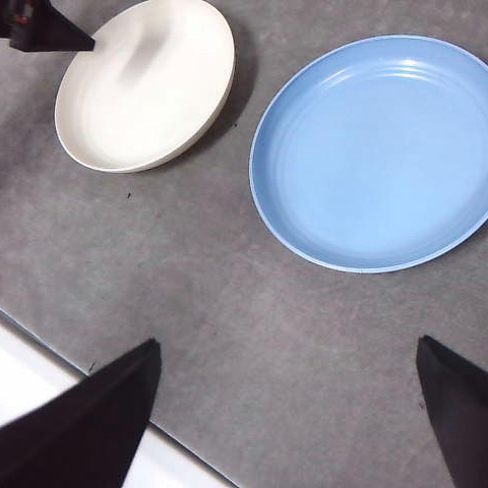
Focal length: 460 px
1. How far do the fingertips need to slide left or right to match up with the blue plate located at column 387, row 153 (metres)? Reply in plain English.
Approximately 0.078 m to the right.
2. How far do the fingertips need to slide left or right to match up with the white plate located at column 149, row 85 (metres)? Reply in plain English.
Approximately 0.140 m to the left.
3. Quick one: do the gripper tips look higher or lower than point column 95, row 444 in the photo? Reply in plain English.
In the photo, the gripper tips appear higher than point column 95, row 444.
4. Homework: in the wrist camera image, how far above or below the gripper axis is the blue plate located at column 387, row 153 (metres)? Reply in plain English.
Around 0.007 m up, I think.
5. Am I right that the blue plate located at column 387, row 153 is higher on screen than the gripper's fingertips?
Yes.
